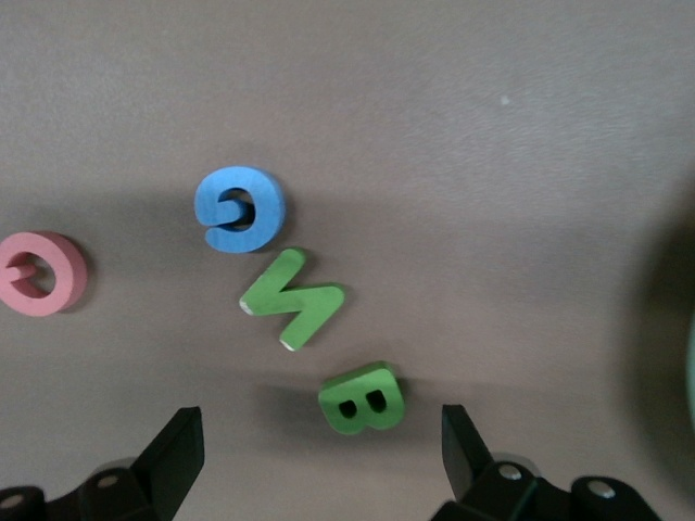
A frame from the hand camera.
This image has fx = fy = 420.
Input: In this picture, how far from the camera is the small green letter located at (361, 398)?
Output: ~164mm
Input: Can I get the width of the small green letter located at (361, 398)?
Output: ~30mm
